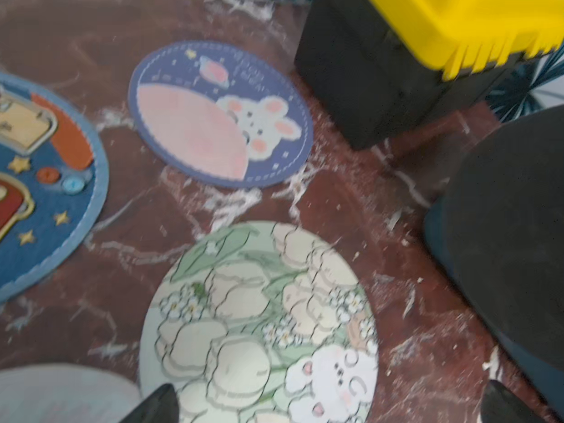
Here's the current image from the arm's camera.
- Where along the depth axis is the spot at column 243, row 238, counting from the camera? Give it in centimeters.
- 26.6 cm
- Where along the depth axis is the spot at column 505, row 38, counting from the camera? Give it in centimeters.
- 27.1 cm
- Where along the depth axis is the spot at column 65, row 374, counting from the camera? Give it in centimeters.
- 19.7 cm
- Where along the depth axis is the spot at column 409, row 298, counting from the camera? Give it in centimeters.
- 28.5 cm
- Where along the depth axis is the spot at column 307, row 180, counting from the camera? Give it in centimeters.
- 31.7 cm
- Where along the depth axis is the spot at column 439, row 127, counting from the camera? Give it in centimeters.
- 44.1 cm
